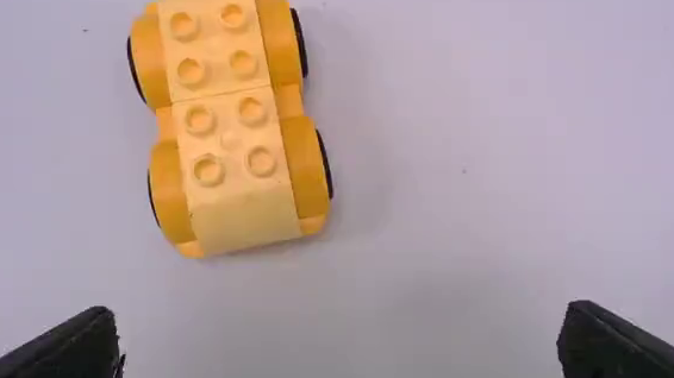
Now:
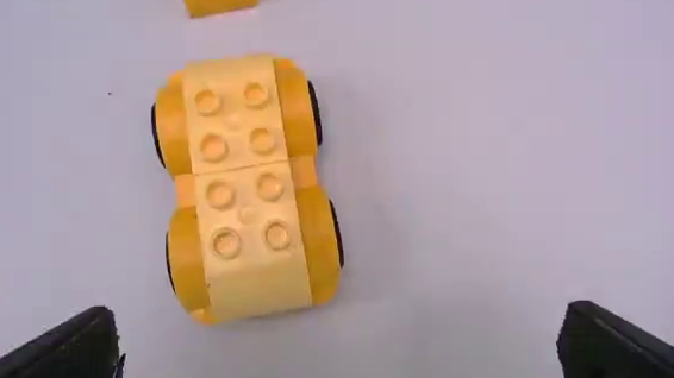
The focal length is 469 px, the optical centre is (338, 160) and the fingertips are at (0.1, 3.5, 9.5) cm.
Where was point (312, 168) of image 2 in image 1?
[298, 97]
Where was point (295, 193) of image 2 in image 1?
[280, 120]
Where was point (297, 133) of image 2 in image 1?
[280, 62]
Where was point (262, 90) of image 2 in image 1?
[241, 12]
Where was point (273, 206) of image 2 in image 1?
[256, 131]
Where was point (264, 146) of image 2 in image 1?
[245, 70]
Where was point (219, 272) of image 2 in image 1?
[202, 201]
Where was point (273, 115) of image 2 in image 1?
[253, 38]
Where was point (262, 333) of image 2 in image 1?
[252, 269]
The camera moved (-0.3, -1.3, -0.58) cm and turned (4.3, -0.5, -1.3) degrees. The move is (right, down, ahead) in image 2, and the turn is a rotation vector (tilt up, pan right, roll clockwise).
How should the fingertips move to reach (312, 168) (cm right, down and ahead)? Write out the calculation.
Match in image 1: (298, 97)
Lens distortion: small
Without the rotation = (298, 97) rotated by (-4.3, 0.5, 1.3) degrees = (303, 132)
Shift in y = 132 - 168 = -36 px
Pixels from centre = 132 - 160 = -28 px
Depth = (focal length * move down - pixels from centre * move ahead) / shift = (469 * (-1.3) - (-28) * (-0.58)) / (-36) = (-609.7 - 16.24) / (-36) = -625.94 / (-36) = 17.4 cm
Right of the camera = (x - centre x) * depth / focal length = (312 - 338) * 17.4 / 469 = -1.0 cm
Down from the camera = (y - centre y) * depth / focal length = (168 - 160) * 17.4 / 469 = 0.3 cm
From the fingertips = (right, down, depth) - fingertips = (-1.0, 0.3, 17.4) - (0.1, 3.5, 9.5) = (-1.1, -3.2, 7.9) cm
Between the fingers? no
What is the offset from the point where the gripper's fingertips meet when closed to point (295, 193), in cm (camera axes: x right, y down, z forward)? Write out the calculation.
Match in image 1: (280, 120)
Lens distortion: small
Without the rotation = (280, 120) rotated by (-4.3, 0.5, 1.3) degrees = (285, 154)
Shift in y = 154 - 193 = -39 px
Pixels from centre = 154 - 160 = -6 px
Depth = (focal length * move down - pixels from centre * move ahead) / shift = (469 * (-1.3) - (-6) * (-0.58)) / (-39) = (-609.7 - 3.48) / (-39) = -613.18 / (-39) = 15.7 cm
Right of the camera = (x - centre x) * depth / focal length = (295 - 338) * 15.7 / 469 = -1.4 cm
Down from the camera = (y - centre y) * depth / focal length = (193 - 160) * 15.7 / 469 = 1.1 cm
From the fingertips = (right, down, depth) - fingertips = (-1.4, 1.1, 15.7) - (0.1, 3.5, 9.5) = (-1.5, -2.4, 6.2) cm
Between the fingers? no
